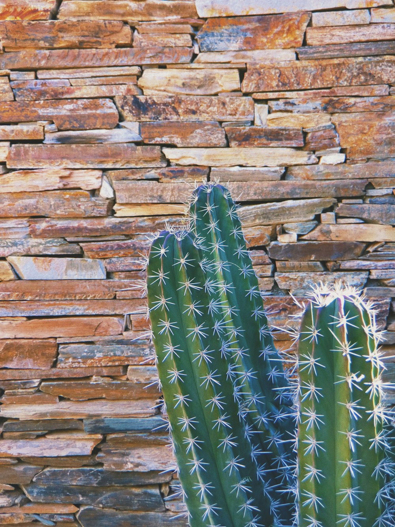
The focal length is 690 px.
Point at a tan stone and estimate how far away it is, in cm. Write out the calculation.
Pixel: (84, 156)
Edges: (8, 156), (162, 156)
Size in pixels = 162 - 8 = 154 px
Actual size ≈ 30.0 cm
Depth = focal length * actual size / size in pixels = 690 * 30.0 / 154 = 134.4 cm
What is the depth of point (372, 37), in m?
1.299
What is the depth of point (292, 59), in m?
1.317
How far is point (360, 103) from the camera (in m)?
1.322
